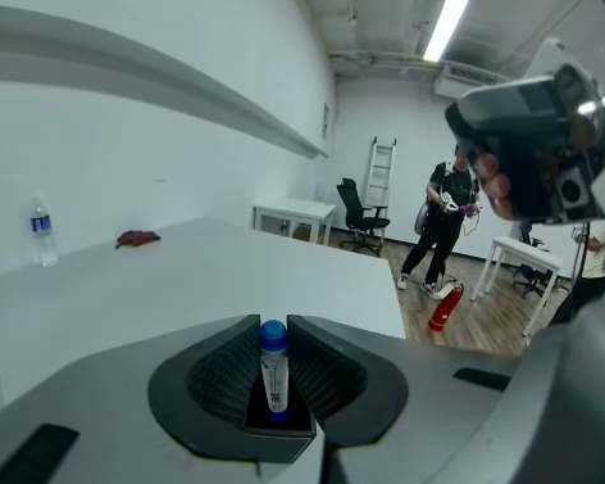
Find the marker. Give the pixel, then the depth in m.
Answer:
(273, 367), 0.1 m
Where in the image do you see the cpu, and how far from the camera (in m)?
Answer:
I'd need a view that shows the cpu, and this one doesn't.
